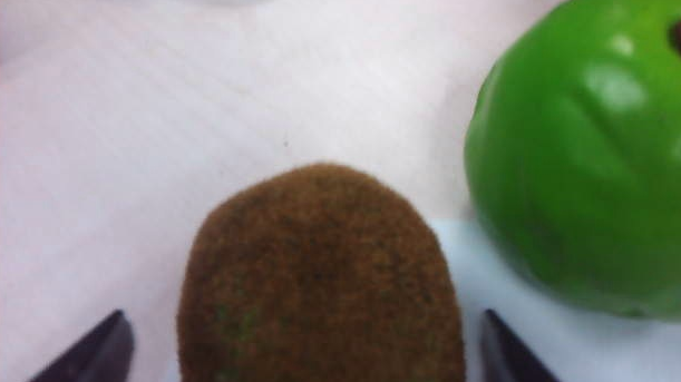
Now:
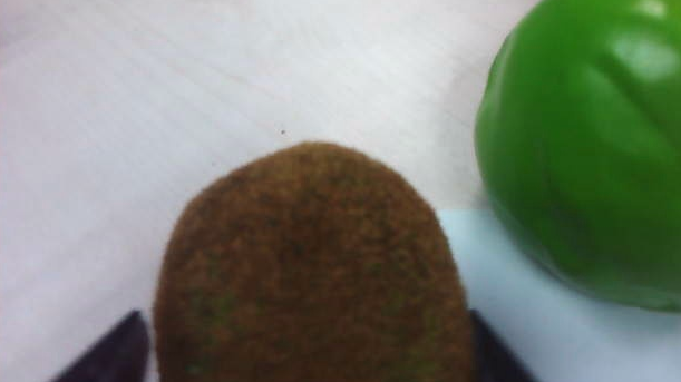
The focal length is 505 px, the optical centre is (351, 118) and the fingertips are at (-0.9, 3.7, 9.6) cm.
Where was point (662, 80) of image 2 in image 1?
[628, 111]
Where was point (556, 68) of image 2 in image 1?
[536, 97]
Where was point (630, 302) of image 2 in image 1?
[600, 308]
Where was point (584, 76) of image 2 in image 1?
[560, 105]
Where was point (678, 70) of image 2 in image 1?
[642, 103]
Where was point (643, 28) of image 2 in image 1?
[613, 64]
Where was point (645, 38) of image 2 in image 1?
[615, 73]
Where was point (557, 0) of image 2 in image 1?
[538, 36]
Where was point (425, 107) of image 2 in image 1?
[419, 123]
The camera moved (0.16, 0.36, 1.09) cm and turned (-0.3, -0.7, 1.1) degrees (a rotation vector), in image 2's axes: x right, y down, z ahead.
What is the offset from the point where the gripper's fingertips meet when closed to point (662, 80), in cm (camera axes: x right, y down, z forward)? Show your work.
Match in image 1: (628, 111)
Lens distortion: small
Without the rotation = (628, 111) rotated by (0.3, 0.7, -1.1) degrees = (636, 103)
Disparity in x = 636 - 662 = -26 px
Pixels from centre = 636 - 351 = 285 px
Depth = (focal length × move right - pixels from centre × move ahead) / disparity = (505 × 0.16 - 285 × 1.09) / (-26) = (80.8 - 310.65) / (-26) = -229.85 / (-26) = 8.8 cm
Right of the camera = (x - centre x) × depth / focal length = (662 - 351) × 8.8 / 505 = 5.4 cm
Down from the camera = (y - centre y) × depth / focal length = (80 - 118) × 8.8 / 505 = -0.7 cm
Offset = (right, down, depth) - fingertips = (5.4, -0.7, 8.8) - (-0.9, 3.7, 9.6) = (6.3, -4.4, -0.8) cm
Between the fingers? no
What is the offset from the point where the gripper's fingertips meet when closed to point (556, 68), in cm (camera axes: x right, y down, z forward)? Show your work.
Match in image 1: (536, 97)
Lens distortion: small
Without the rotation = (536, 97) rotated by (0.3, 0.7, -1.1) degrees = (543, 91)
Disparity in y = 91 - 68 = 23 px
Pixels from centre = 91 - 118 = -27 px
Depth = (focal length × move down - pixels from centre × move ahead) / disparity = (505 × 0.36 - (-27) × 1.09) / 23 = (181.8 - (-29.43)) / 23 = 211.23 / 23 = 9.2 cm
Right of the camera = (x - centre x) × depth / focal length = (556 - 351) × 9.2 / 505 = 3.7 cm
Down from the camera = (y - centre y) × depth / focal length = (68 - 118) × 9.2 / 505 = -0.9 cm
Offset = (right, down, depth) - fingertips = (3.7, -0.9, 9.2) - (-0.9, 3.7, 9.6) = (4.6, -4.6, -0.4) cm
Between the fingers? no
